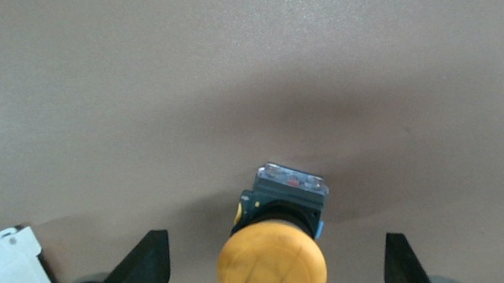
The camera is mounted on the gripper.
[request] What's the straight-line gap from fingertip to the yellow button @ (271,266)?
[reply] It's 1.5 inches.
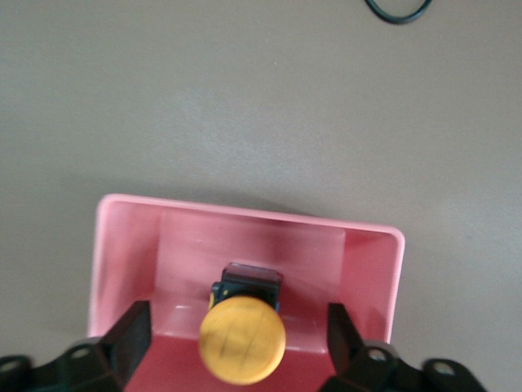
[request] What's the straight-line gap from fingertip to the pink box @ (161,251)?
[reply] It's 3.1 inches.
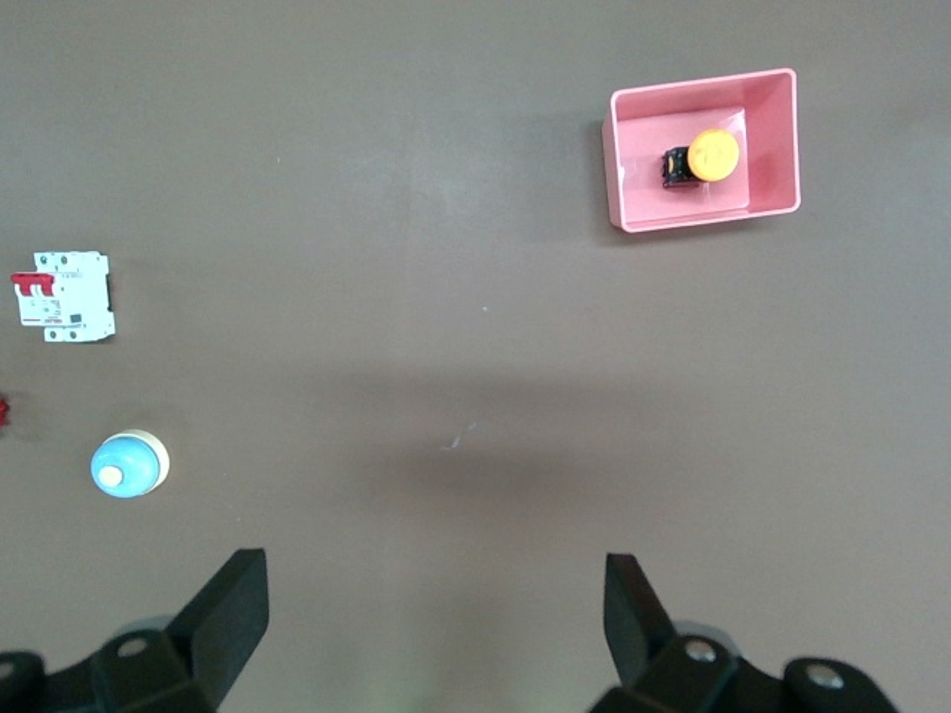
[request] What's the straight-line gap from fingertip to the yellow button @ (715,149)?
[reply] It's 15.8 inches.
